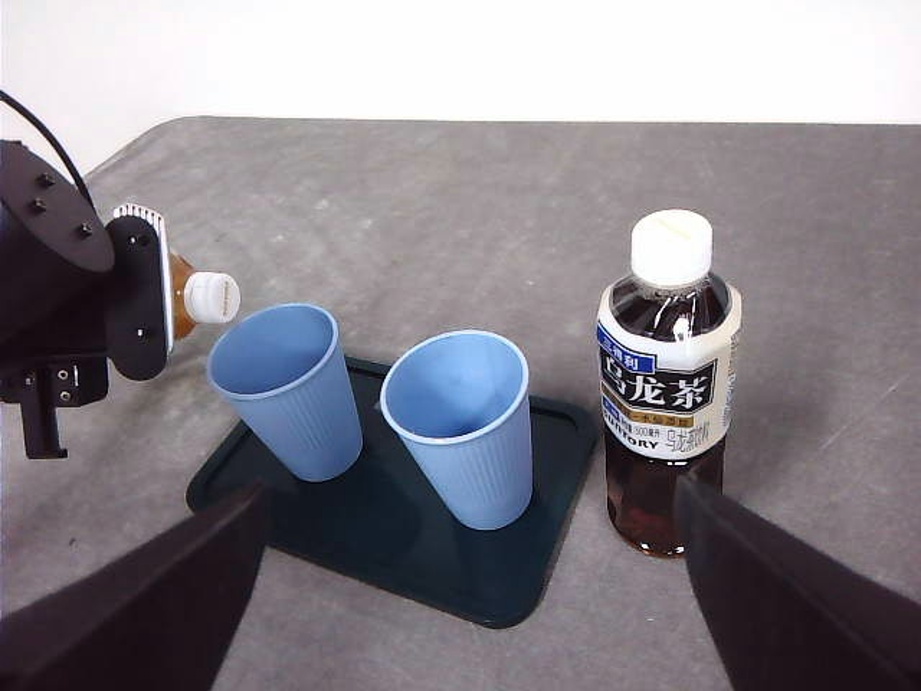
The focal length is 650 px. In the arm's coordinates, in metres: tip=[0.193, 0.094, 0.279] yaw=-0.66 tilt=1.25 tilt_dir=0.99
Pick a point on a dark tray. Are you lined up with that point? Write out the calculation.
Dark tray: pixel (376, 524)
Where the gripper would land if lowered straight down: below the picture
Offset right in the picture ≈ -0.119 m
Offset up in the picture ≈ 0.172 m
Picture right, in the arm's axes = (cos(yaw), sin(yaw)) = (cos(-0.66), sin(-0.66)) = (0.790, -0.613)
Picture up, in the arm's axes = (-sin(yaw), cos(yaw)) = (0.613, 0.790)
Move = offset right × picture right + offset up × picture up = -0.119 × (0.790, -0.613) + 0.172 × (0.613, 0.790) = (0.011, 0.209) m
New position = tip + move = (0.193, 0.094) + (0.011, 0.209) = (0.204, 0.303) m
Distance to move = √(0.011² + 0.209²) = 0.209 m
Lined up (within 0.02 m)? 0.209 ≥ 0.02, so no
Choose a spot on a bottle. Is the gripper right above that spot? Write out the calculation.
Bottle: pixel (669, 320)
Where the gripper would land if lowered straight down: below the picture
Offset right in the picture ≈ 0.063 m
Offset up in the picture ≈ 0.132 m
Picture right, in the arm's axes = (cos(yaw), sin(yaw)) = (cos(-0.66), sin(-0.66)) = (0.790, -0.613)
Picture up, in the arm's axes = (-sin(yaw), cos(yaw)) = (0.613, 0.790)
Move = offset right × picture right + offset up × picture up = 0.063 × (0.790, -0.613) + 0.132 × (0.613, 0.790) = (0.131, 0.066) m
New position = tip + move = (0.193, 0.094) + (0.131, 0.066) = (0.324, 0.160) m
Distance to move = √(0.131² + 0.066²) = 0.147 m
Lined up (within 0.02 m)? 0.147 ≥ 0.02, so no
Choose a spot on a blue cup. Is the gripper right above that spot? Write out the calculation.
Blue cup: pixel (277, 366)
Where the gripper would land if lowered straight down: below the picture
Offset right in the picture ≈ -0.175 m
Offset up in the picture ≈ 0.255 m
Picture right, in the arm's axes = (cos(yaw), sin(yaw)) = (cos(-0.66), sin(-0.66)) = (0.790, -0.613)
Picture up, in the arm's axes = (-sin(yaw), cos(yaw)) = (0.613, 0.790)
Move = offset right × picture right + offset up × picture up = -0.175 × (0.790, -0.613) + 0.255 × (0.613, 0.790) = (0.018, 0.309) m
New position = tip + move = (0.193, 0.094) + (0.018, 0.309) = (0.211, 0.403) m
Distance to move = √(0.018² + 0.309²) = 0.310 m
Lined up (within 0.02 m)? 0.310 ≥ 0.02, so no
